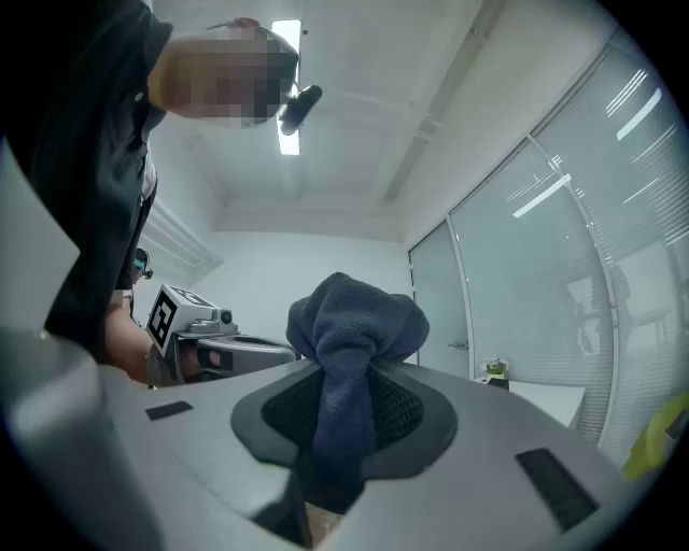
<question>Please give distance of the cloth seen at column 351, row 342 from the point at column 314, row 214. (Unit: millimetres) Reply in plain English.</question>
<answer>Measured point to point, the cloth seen at column 351, row 342 and the point at column 314, row 214 are 2630 millimetres apart.</answer>
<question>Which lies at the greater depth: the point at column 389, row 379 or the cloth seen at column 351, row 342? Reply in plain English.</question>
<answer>Seen from the camera, of the point at column 389, row 379 and the cloth seen at column 351, row 342 the further one is the cloth seen at column 351, row 342.</answer>
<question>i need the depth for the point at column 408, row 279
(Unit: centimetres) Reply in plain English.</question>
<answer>From the viewpoint of this photo, the point at column 408, row 279 is 225.5 centimetres away.</answer>
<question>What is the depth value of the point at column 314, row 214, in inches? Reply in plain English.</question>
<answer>The point at column 314, row 214 has a depth from the camera of 97.0 inches.</answer>
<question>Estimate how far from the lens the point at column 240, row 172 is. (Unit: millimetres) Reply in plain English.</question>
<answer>The point at column 240, row 172 has a depth from the camera of 2006 millimetres.</answer>
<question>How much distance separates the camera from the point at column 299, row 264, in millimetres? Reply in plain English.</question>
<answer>The point at column 299, row 264 sits 2159 millimetres from the camera.</answer>
